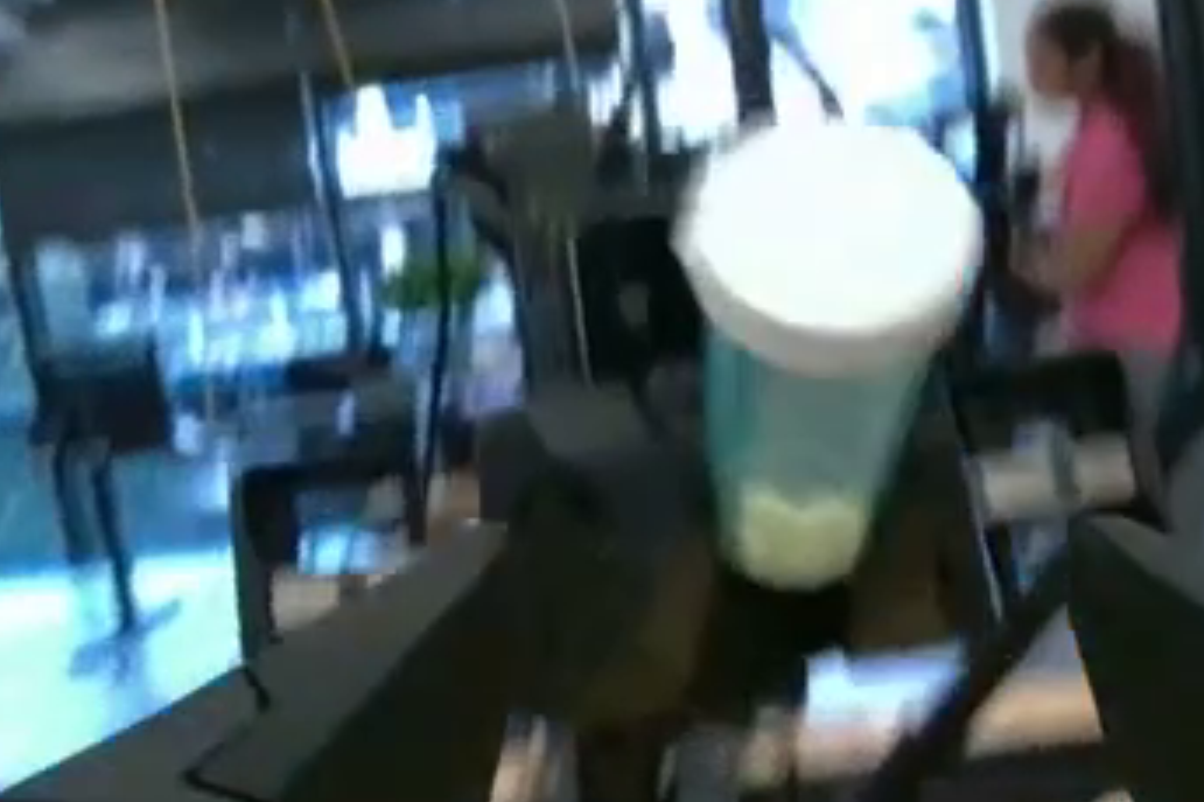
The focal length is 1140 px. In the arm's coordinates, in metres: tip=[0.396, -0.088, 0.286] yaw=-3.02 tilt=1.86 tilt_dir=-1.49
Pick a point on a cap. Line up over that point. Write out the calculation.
Cap: pixel (834, 246)
Going straight down, the gripper lands at: (791, 572)
Offset right in the picture ≈ 0.007 m
Offset up in the picture ≈ -0.012 m, ignoring height (the point only appears above the landing spot because of the viewpoint)
Picture right, in the arm's axes = (cos(yaw), sin(yaw)) = (cos(-3.02), sin(-3.02)) = (-0.993, -0.121)
Picture up, in the arm's axes = (-sin(yaw), cos(yaw)) = (0.121, -0.993)
Move = offset right * picture right + offset up * picture up = 0.007 * (-0.993, -0.121) + (-0.012) * (0.121, -0.993) = (-0.008, 0.011) m
Target = tip + move = (0.396, -0.088) + (-0.008, 0.011) = (0.388, -0.077) m
Distance to move = sqrt((-0.008)^2 + 0.011^2) = 0.014 m
Lined up before the move (within 0.02 m)? 0.014 < 0.02, so yes
